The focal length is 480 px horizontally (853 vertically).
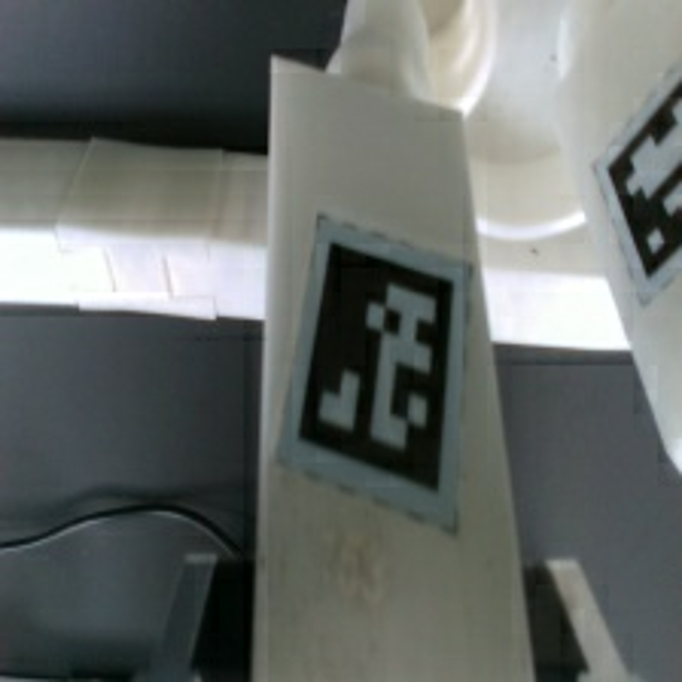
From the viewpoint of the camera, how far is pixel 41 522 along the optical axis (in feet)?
0.966

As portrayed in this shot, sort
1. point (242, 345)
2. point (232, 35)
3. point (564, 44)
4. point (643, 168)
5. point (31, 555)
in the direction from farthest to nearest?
point (31, 555)
point (242, 345)
point (232, 35)
point (564, 44)
point (643, 168)

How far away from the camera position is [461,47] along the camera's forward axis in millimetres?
141

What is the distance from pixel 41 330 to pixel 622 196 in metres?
0.236

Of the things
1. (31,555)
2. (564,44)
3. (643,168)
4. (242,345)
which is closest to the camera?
(643,168)

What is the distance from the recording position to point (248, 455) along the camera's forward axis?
0.259m

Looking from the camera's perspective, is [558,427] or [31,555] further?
[31,555]

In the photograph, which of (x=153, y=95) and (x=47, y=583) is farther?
(x=47, y=583)

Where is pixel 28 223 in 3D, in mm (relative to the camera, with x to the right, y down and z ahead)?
(-108, -21, 164)

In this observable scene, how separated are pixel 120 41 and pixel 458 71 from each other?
113 millimetres

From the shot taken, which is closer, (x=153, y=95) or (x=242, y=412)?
(x=153, y=95)

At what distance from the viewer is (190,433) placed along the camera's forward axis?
0.254m

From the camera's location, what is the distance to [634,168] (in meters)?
0.112

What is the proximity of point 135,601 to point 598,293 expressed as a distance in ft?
1.016

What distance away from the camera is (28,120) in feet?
0.584

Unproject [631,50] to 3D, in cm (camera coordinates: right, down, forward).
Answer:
(6.9, -3.9, 11.7)

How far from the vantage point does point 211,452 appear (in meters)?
0.260

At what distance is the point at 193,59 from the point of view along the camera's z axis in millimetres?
166

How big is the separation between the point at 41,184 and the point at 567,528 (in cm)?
27.6

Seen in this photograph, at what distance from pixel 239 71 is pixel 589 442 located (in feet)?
0.645

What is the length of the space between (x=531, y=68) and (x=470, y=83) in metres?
0.031

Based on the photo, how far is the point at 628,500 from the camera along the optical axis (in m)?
0.266

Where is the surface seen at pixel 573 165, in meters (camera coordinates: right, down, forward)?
(0.059, -0.025, 0.125)
